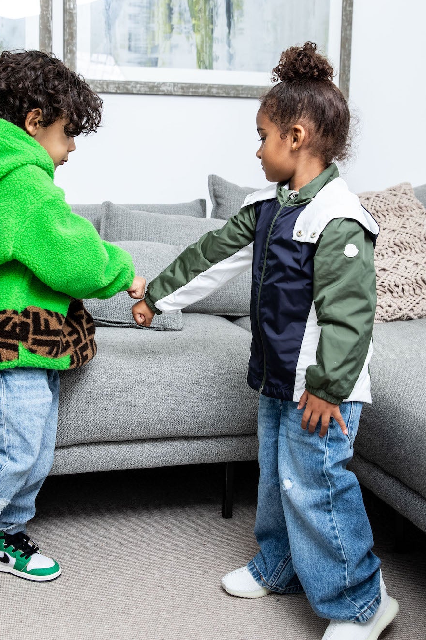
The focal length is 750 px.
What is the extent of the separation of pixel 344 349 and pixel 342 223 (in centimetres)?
23

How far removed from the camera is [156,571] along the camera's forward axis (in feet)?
5.57

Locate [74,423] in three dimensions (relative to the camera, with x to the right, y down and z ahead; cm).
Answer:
(-32, 24, 174)

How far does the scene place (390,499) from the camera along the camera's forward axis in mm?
1669

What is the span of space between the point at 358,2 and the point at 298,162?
5.90 ft

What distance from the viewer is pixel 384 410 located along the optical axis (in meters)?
1.68

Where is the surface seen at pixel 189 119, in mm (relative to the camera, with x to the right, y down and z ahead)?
(-91, -761, 2837)

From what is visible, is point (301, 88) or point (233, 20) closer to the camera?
point (301, 88)

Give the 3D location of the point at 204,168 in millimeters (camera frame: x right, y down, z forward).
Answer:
(-33, -585, 2892)

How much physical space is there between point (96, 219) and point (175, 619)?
52.8 inches

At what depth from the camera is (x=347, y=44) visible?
2911 mm

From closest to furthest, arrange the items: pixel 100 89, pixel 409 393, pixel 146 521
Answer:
pixel 409 393, pixel 146 521, pixel 100 89

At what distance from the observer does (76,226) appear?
1.49 meters

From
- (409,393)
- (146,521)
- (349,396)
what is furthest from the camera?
(146,521)

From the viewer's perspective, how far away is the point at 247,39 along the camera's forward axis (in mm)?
2808

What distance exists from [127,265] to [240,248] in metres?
0.24

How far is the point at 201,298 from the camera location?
1660mm

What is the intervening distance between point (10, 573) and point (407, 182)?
1894 millimetres

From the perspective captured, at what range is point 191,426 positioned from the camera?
1.84m

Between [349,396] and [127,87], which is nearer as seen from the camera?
[349,396]

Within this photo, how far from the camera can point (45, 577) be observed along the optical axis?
164cm

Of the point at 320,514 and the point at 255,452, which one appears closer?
the point at 320,514

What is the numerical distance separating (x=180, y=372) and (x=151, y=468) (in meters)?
0.50
